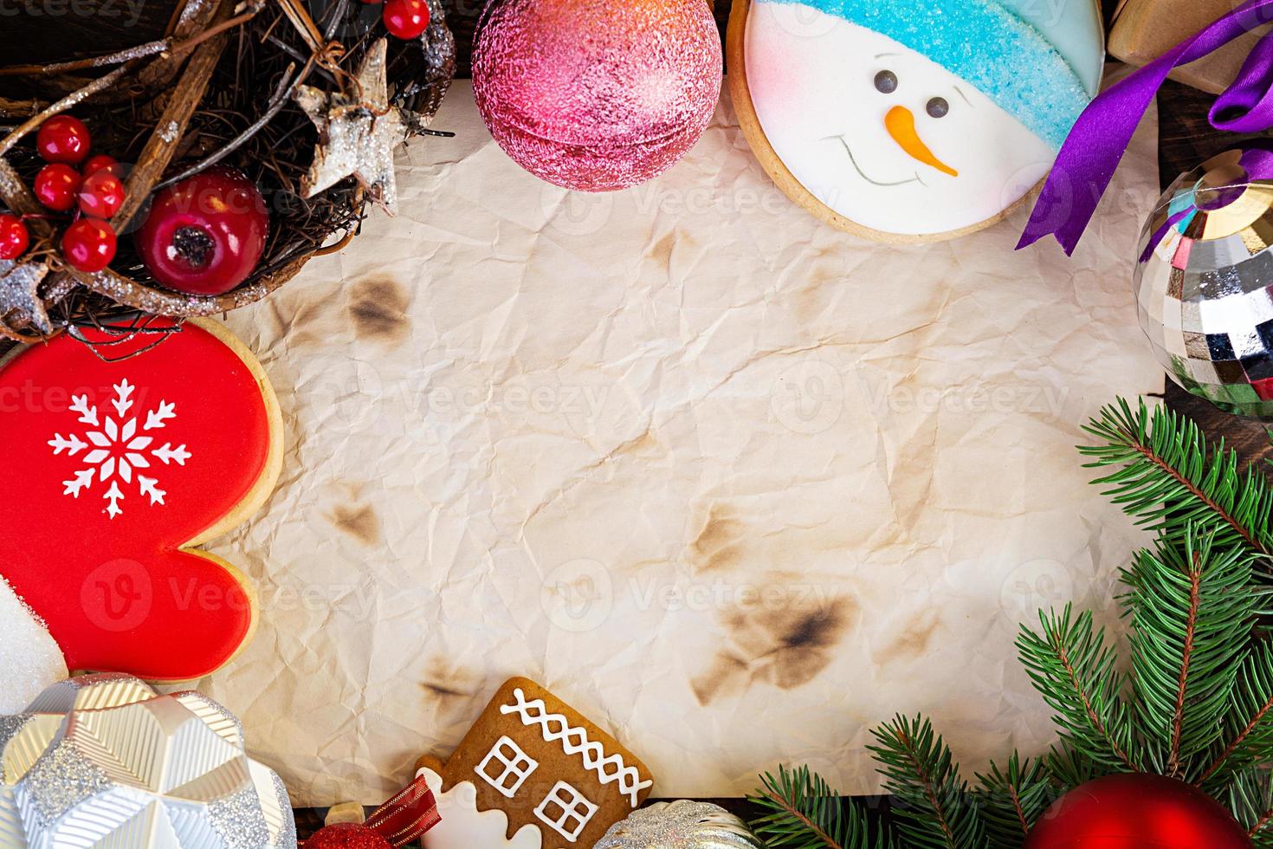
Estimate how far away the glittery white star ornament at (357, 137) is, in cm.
29.5
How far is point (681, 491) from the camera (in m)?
0.38
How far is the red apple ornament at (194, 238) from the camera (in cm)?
29.7
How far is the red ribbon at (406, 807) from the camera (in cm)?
36.6
